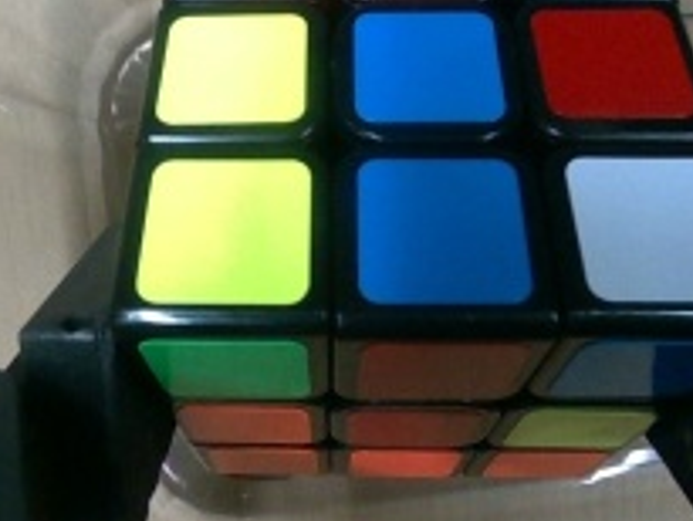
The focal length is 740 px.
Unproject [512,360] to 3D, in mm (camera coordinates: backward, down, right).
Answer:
(-72, 10, 16)

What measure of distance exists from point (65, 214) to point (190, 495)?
0.07 m

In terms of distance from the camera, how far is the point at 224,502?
0.18m

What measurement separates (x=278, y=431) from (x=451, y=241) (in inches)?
1.42

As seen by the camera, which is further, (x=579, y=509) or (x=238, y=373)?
(x=579, y=509)

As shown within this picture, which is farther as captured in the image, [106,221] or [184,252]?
[106,221]

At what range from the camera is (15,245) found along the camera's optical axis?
171mm

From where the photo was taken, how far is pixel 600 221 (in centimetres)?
7.2

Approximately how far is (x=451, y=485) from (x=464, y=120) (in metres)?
0.13

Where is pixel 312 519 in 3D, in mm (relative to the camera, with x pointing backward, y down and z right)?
(-185, 64, -8)

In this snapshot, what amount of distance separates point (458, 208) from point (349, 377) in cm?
2.0

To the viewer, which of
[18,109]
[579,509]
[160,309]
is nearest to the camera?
[160,309]

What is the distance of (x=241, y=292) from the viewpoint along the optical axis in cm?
6.9

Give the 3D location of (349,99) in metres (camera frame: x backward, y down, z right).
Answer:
(-0.078, -0.017, 0.000)

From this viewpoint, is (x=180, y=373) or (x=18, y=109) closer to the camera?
(x=180, y=373)

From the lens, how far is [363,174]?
0.244 feet

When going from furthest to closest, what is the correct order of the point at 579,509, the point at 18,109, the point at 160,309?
the point at 579,509 → the point at 18,109 → the point at 160,309

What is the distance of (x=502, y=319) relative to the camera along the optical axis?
0.223ft

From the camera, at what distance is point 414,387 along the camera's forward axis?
78 millimetres

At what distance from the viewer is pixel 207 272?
6.9cm

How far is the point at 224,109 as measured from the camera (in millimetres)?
77

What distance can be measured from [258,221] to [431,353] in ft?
0.07
